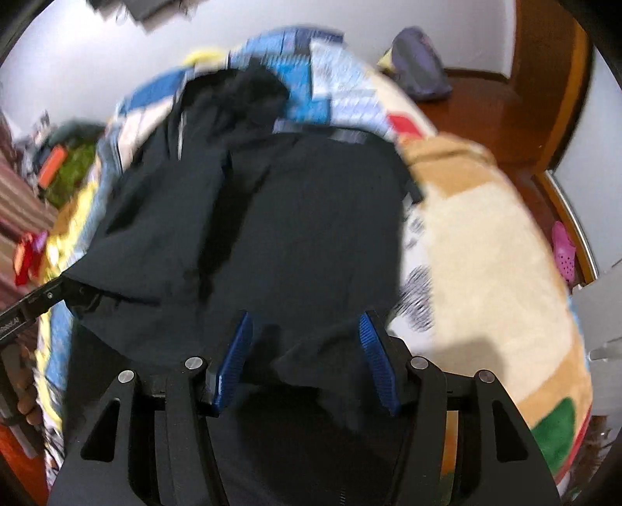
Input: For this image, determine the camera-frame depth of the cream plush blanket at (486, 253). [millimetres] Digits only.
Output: 158
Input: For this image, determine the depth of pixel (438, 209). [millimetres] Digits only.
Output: 187
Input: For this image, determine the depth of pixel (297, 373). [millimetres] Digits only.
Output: 137
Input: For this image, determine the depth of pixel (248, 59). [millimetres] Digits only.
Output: 385
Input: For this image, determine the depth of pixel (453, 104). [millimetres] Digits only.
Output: 903
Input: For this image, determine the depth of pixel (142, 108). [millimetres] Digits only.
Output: 460
